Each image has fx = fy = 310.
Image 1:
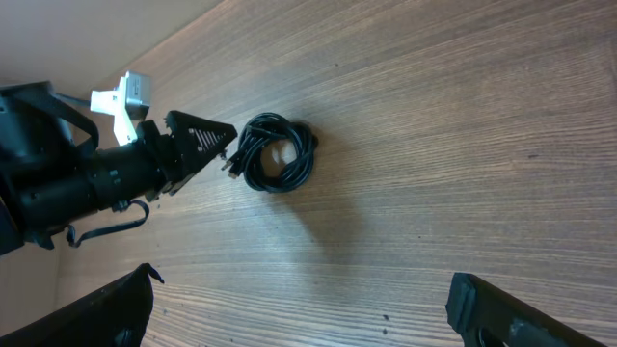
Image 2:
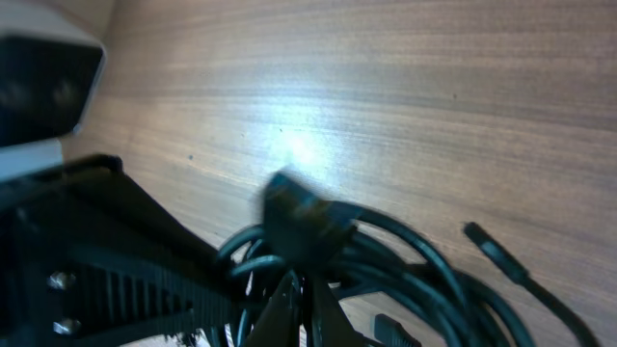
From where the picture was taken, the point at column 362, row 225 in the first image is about fourteen inches away.
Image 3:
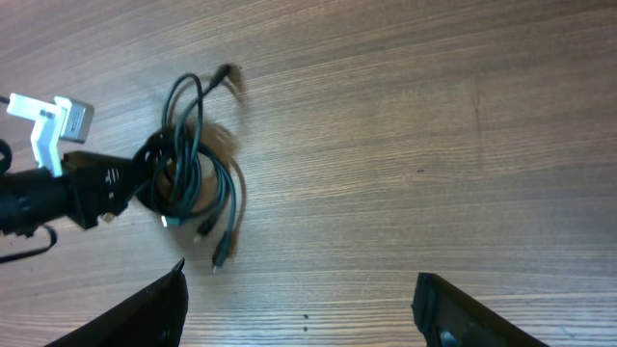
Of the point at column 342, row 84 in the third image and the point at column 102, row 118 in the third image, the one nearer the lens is the point at column 342, row 84 in the third image.
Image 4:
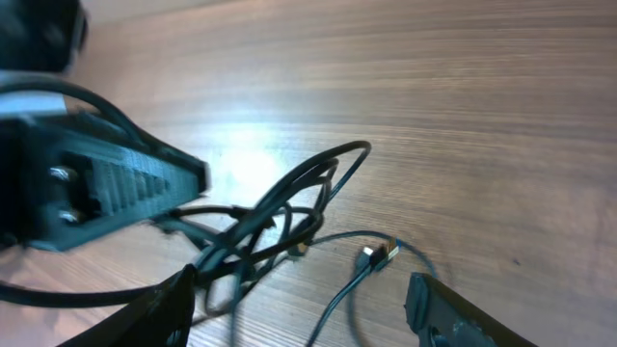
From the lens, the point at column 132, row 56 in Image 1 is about twenty-nine inches away.
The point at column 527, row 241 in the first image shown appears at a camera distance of eleven inches.
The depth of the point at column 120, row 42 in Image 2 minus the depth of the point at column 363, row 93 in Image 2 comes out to fourteen inches.
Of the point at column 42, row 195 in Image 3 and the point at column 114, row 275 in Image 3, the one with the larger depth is the point at column 114, row 275 in Image 3.
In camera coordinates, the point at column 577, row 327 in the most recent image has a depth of eleven inches.
